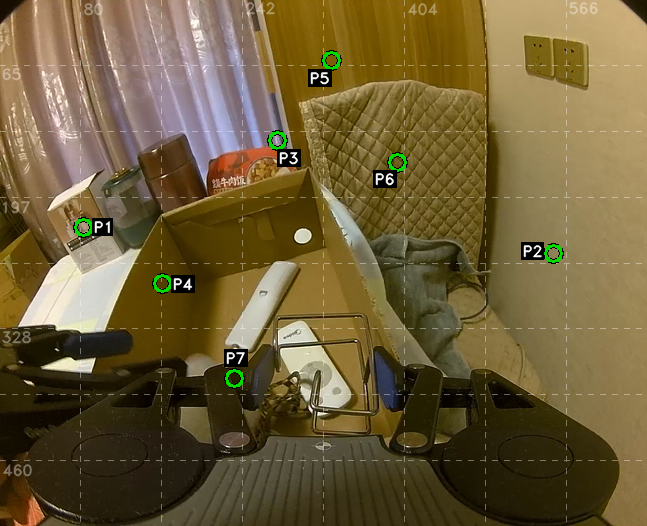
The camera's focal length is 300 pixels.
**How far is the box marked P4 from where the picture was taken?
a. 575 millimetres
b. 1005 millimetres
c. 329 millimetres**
c

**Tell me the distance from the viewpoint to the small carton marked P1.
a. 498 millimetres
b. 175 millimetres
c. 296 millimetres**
a

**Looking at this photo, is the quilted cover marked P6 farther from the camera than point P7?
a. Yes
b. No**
a

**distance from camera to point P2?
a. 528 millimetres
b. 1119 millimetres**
a

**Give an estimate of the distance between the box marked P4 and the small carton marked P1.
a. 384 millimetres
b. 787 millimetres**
a

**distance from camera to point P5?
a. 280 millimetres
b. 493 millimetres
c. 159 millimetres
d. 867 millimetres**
b

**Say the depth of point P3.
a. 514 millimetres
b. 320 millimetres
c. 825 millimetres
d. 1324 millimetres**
d

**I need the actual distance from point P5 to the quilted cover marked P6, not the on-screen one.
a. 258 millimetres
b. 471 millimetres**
a

